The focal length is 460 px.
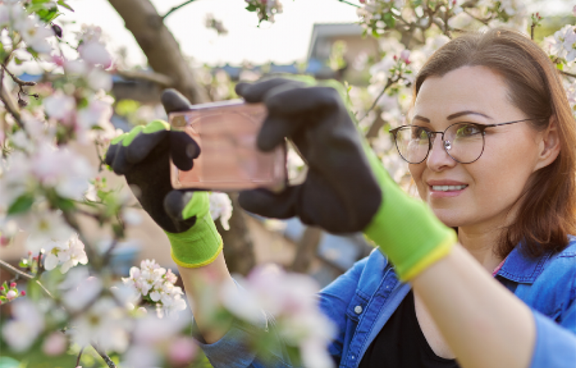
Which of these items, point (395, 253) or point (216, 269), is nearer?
point (395, 253)

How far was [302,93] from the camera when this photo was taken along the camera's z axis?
2.29 ft

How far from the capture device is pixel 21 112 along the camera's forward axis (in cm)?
107

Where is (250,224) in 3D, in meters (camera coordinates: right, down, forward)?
(-0.54, 0.59, 6.65)

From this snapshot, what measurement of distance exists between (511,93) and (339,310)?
89 cm

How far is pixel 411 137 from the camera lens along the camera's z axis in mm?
1461

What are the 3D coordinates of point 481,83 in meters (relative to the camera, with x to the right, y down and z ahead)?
(0.54, -0.28, 1.28)

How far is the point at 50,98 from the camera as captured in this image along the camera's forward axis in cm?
66

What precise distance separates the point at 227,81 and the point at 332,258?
352 centimetres

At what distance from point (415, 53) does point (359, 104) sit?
2.36 m

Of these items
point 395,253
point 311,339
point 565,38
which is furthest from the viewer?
point 565,38

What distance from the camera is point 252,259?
101 inches

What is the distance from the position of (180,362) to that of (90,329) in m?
0.14

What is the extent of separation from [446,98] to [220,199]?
1.02 m

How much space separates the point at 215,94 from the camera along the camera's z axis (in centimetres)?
312

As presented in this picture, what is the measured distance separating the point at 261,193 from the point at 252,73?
14.7ft

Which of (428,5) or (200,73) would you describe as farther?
(200,73)

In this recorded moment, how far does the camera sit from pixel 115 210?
2.16 feet

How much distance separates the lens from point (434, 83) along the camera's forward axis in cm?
133

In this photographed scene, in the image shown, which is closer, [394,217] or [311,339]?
[311,339]

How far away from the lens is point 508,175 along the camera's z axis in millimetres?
1260

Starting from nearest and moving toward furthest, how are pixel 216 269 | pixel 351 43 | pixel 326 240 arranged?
pixel 216 269 < pixel 326 240 < pixel 351 43

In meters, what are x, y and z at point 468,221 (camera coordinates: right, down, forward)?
(0.51, 0.11, 1.29)
